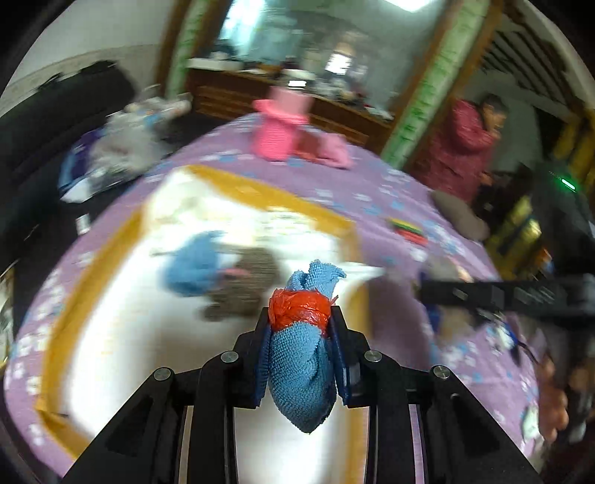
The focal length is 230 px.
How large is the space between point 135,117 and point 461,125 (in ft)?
4.94

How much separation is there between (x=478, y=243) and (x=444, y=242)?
0.925 feet

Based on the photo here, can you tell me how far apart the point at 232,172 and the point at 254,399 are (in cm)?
33.8

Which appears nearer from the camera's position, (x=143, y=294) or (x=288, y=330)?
(x=288, y=330)

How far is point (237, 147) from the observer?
15.84 inches

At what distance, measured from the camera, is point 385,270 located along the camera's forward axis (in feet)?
1.02

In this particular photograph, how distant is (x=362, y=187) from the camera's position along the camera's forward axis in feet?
1.57

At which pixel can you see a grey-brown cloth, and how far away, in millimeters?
(245, 286), 174 millimeters

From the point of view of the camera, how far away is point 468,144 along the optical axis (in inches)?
32.80

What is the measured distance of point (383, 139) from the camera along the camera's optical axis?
1103 mm

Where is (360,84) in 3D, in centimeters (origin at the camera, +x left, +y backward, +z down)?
(-33.8, -100.7, -95.9)

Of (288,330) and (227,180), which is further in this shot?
(227,180)

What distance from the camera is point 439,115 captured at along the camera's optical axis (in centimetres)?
98.4

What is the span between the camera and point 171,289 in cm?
17.8

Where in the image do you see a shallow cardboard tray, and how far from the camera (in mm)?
(260,194), 277 mm

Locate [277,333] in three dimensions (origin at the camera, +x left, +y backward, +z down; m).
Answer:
(0.010, -0.099, 0.035)

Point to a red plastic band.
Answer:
[299,309]

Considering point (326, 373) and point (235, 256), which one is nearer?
point (326, 373)

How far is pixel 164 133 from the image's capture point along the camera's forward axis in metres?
0.81

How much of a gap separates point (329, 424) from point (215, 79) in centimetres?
140.2
